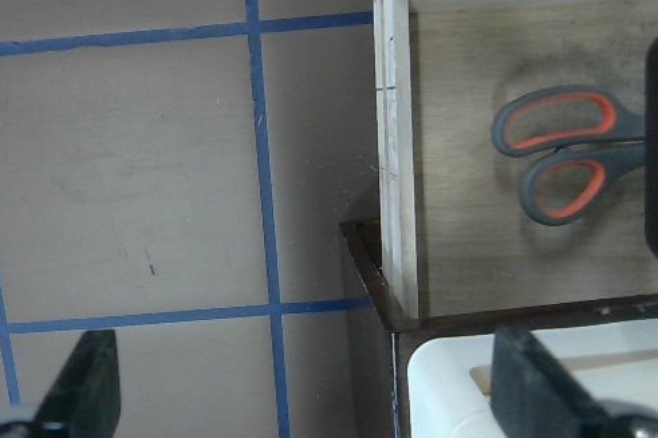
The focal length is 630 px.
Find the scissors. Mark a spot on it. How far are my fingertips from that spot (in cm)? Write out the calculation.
Where the fingertips would meet: at (304, 335), depth ≈ 15.9 cm
Scissors: at (619, 130), depth ≈ 37.8 cm
Ahead = object depth − fingertip depth = 37.8 − 15.9 = 21.9 cm
Right of the fingertips ≈ 20.6 cm
Down from the fingertips ≈ -7.1 cm
Straight-line distance = √(ahead² + right² + down²) = √(21.9² + 20.6² + (-7.1)²) = 30.9 cm
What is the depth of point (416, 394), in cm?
29.9
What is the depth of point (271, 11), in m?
0.489
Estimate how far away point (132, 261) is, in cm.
53.0
